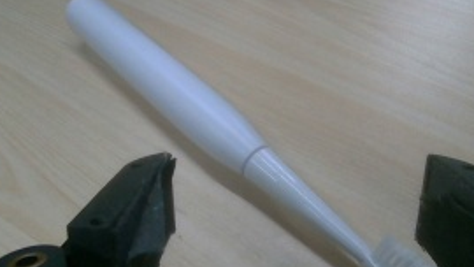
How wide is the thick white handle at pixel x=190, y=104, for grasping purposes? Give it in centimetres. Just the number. 2.2
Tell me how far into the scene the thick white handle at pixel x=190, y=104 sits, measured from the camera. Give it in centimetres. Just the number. 16.9
